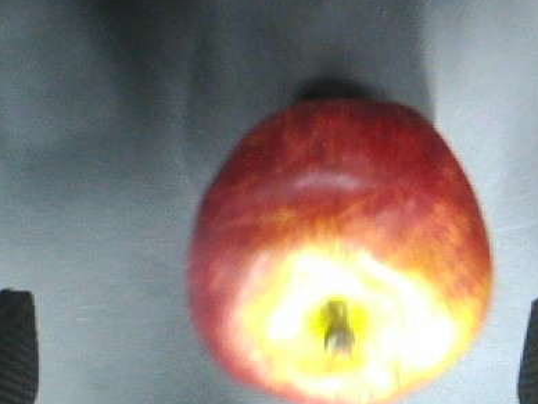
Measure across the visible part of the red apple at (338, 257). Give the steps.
True size ≈ 6.9 cm
Opposite edges: (190, 257), (490, 257)
Size in the image = 490 - 190 = 300 px
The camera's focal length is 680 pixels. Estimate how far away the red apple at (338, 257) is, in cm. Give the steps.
Depth = focal length × true size / size in the image = 680 × 6.9 / 300 = 15.6 cm
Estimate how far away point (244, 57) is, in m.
0.215
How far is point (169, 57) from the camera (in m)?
0.216
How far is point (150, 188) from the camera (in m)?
0.232
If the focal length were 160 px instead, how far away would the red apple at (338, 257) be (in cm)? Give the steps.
Depth = focal length × true size / size in the image = 160 × 6.9 / 300 = 3.7 cm
